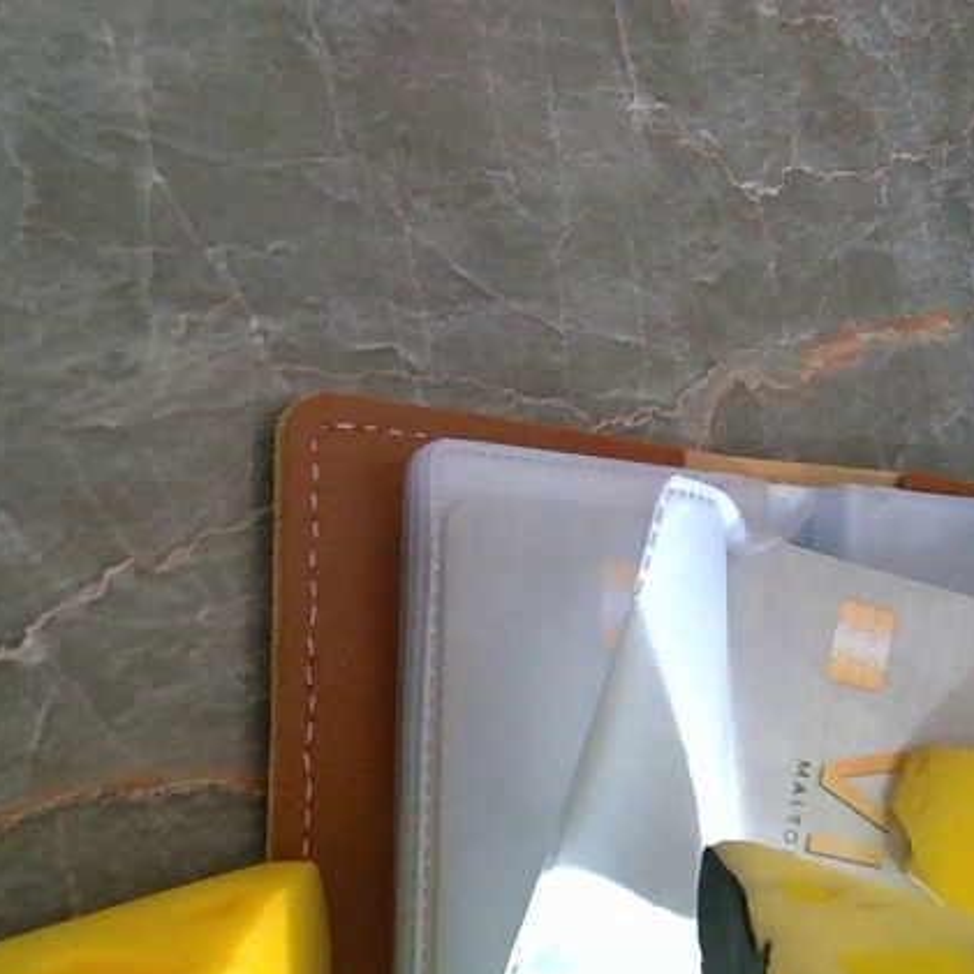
Q1. The credit card @ column 889, row 695: how far in front of the fingers, along the direction the hand points?
A1. approx. 3.1 cm

Q2. What is the depth gap between the gripper fingertips and the card holder @ column 336, row 625, along the approach direction only?
A2. approx. 1.4 cm

Q3. How far is the credit card @ column 889, row 695 from the tool's pointing line, up or down, in the wrist camera image?
A3. up 0.4 cm

Q4. how far left-right is the credit card @ column 889, row 695 relative to the hand
A4. right 5.0 cm

Q5. From the wrist cam's point of view, where is the card holder @ column 336, row 625 relative to the gripper's aim, horizontally and vertically?
A5. left 1.8 cm; up 2.4 cm

